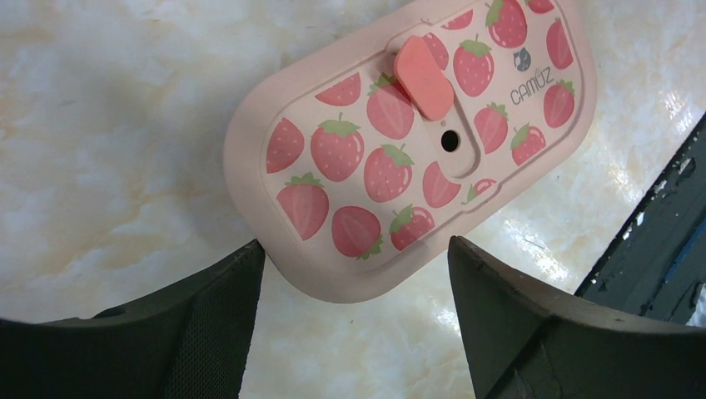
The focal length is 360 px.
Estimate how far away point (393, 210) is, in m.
0.150
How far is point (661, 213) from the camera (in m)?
0.287
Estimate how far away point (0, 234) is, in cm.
15.1
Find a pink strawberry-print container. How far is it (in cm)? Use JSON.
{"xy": [361, 180], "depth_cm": 14.3}
